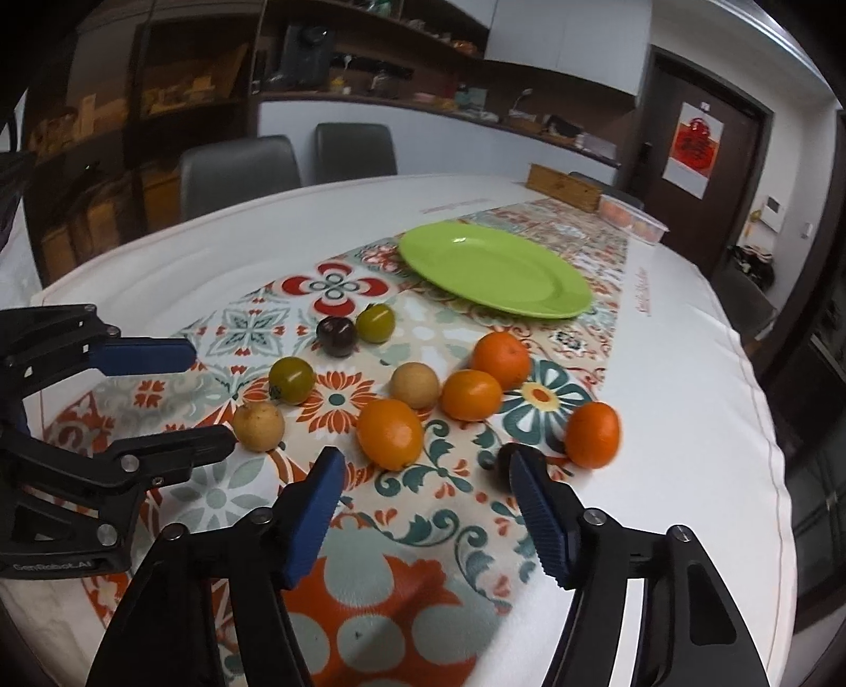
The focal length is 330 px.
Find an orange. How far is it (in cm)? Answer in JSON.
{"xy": [500, 356], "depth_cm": 19.6}
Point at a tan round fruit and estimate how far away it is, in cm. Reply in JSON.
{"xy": [415, 384], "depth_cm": 17.9}
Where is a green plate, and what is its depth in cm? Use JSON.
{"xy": [500, 270], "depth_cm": 35.2}
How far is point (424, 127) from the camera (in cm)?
131.5
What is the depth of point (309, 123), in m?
0.86
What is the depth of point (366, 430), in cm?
15.2
